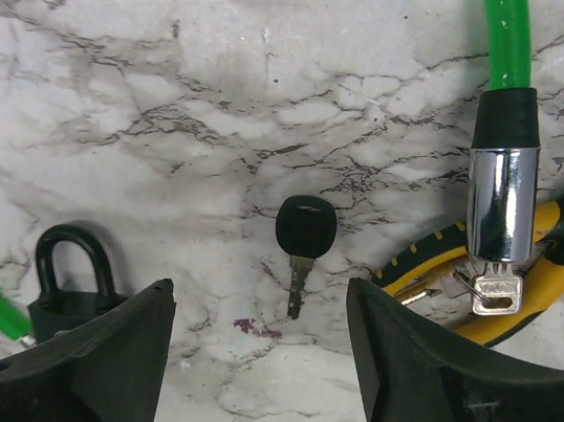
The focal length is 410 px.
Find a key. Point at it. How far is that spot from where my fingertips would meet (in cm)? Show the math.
Where the fingertips would meet: pixel (262, 290), depth ≈ 14.9 cm
Key: pixel (498, 288), depth ≈ 15.4 cm
Forward = object depth - fingertip depth = 15.4 - 14.9 = 0.5 cm
Right of the fingertips ≈ 8.9 cm
Down from the fingertips ≈ 0.0 cm
Straight-line distance = √(forward² + right² + down²) = √(0.5² + 8.9² + 0.0²) = 8.9 cm
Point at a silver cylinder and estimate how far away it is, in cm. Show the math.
Pixel: (502, 173)
Edge pixels: (497, 261), (505, 149)
Apparent size = √((505 - 497)² + (261 - 149)²) = 112 px
Actual size ≈ 3.8 cm
Distance = focal length · actual size / apparent size = 410 · 3.8 / 112 = 13.9 cm
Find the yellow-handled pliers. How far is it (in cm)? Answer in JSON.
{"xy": [563, 225], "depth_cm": 15.2}
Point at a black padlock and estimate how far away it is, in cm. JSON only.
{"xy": [58, 311], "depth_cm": 20.1}
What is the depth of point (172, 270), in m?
0.206
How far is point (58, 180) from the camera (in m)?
0.198
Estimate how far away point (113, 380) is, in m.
0.093
